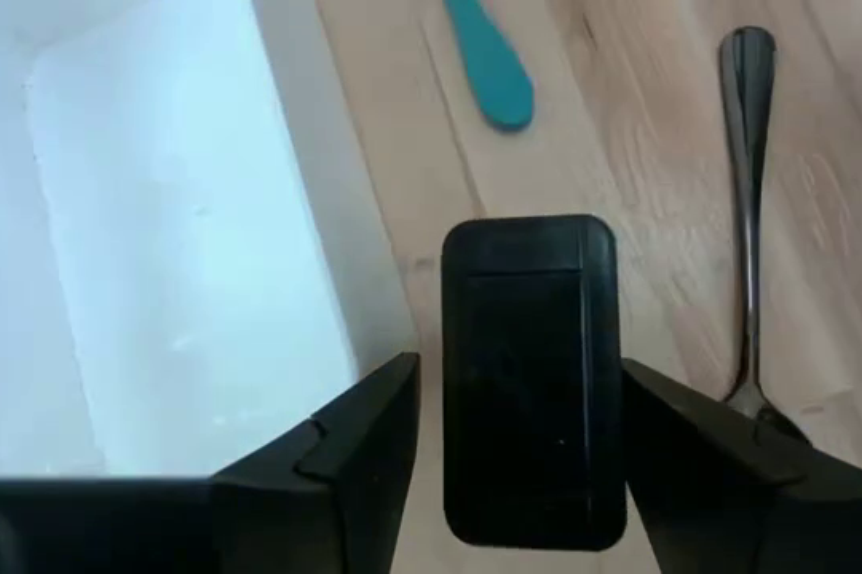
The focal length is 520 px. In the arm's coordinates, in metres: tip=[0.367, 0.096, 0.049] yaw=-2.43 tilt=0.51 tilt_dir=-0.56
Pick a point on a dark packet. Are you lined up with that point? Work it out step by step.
Dark packet: at (533, 383)
Spot straight below the gripper: (517, 375)
Error right in the image ≈ 0.004 m
Error up in the image ≈ 0.000 m
Image right, in the arm's axes = (cos(yaw), sin(yaw)) = (cos(-2.43), sin(-2.43)) = (-0.757, -0.653)
Image up, in the arm's axes = (-sin(yaw), cos(yaw)) = (0.653, -0.757)
Move = error right * image right + error up * image up = 0.004 * (-0.757, -0.653) + 0.000 * (0.653, -0.757) = (-0.003, -0.003) m
New position = tip + move = (0.367, 0.096) + (-0.003, -0.003) = (0.364, 0.093) m
Distance to move = sqrt((-0.003)^2 + (-0.003)^2) = 0.004 m
Lined up (within 0.02 m)? 0.004 < 0.02, so yes
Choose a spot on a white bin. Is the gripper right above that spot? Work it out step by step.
White bin: at (166, 239)
Spot straight below the gripper: (517, 375)
Error right in the image ≈ -0.133 m
Error up in the image ≈ 0.046 m
Image right, in the arm's axes = (cos(yaw), sin(yaw)) = (cos(-2.43), sin(-2.43)) = (-0.757, -0.653)
Image up, in the arm's axes = (-sin(yaw), cos(yaw)) = (0.653, -0.757)
Move = error right * image right + error up * image up = -0.133 * (-0.757, -0.653) + 0.046 * (0.653, -0.757) = (0.131, 0.052) m
New position = tip + move = (0.367, 0.096) + (0.131, 0.052) = (0.498, 0.148) m
Distance to move = sqrt(0.131^2 + 0.052^2) = 0.141 m
Lined up (within 0.02 m)? 0.141 >= 0.02, so no
